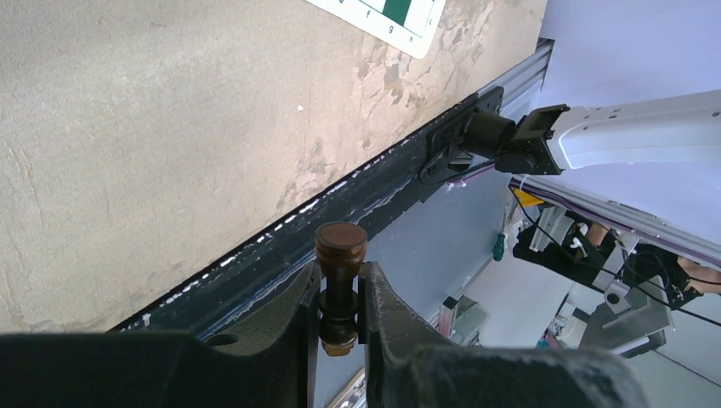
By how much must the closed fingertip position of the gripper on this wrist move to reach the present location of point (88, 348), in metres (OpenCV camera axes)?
(-0.017, -0.012, -0.116)

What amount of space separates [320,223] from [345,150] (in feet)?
0.273

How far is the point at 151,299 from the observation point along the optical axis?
285 mm

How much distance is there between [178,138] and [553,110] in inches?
17.10

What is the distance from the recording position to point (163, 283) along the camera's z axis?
0.941 feet

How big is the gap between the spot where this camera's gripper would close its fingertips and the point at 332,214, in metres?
0.262

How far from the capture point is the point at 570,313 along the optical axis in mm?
2968

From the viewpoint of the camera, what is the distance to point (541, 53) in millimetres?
669

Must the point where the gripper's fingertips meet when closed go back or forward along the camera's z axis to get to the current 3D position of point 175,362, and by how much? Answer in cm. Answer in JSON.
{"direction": "back", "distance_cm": 11.6}

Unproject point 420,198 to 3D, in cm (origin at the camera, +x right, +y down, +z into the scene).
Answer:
(8.1, -1.4, 54.4)

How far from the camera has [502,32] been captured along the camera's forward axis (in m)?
0.531

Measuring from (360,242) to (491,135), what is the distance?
441mm

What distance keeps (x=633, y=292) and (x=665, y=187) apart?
24.3 cm

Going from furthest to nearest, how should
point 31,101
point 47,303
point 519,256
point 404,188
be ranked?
1. point 519,256
2. point 404,188
3. point 47,303
4. point 31,101

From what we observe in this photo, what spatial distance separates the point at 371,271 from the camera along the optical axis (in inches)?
5.02

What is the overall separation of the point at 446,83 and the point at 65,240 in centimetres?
42.6

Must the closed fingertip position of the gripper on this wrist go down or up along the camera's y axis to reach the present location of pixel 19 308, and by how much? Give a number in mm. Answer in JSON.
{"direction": "down", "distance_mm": 36}

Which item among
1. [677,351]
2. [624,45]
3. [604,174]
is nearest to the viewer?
[624,45]

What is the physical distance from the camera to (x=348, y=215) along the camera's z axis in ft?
1.408

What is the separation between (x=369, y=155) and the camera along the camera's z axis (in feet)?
1.369

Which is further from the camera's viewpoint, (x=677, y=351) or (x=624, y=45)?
(x=677, y=351)

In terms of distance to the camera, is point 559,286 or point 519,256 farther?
point 559,286

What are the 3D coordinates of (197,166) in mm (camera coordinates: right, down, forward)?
(-123, -30, 265)

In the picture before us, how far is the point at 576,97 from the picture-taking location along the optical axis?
69.7cm

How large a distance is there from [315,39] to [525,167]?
1.041 ft

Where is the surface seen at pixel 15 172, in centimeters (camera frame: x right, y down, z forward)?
(-18.4, -1.9, 19.0)

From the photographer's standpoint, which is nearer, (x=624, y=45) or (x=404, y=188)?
(x=404, y=188)
